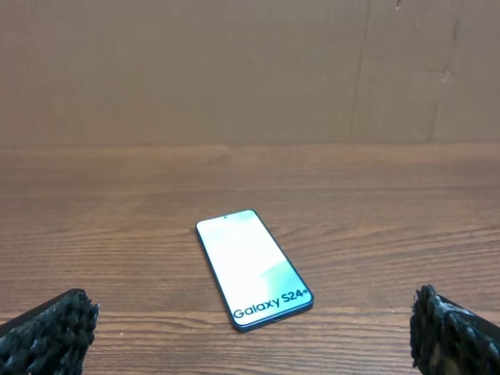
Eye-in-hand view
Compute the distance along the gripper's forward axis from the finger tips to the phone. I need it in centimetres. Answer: about 16.1 cm
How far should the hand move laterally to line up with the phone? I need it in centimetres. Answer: right by 0.9 cm
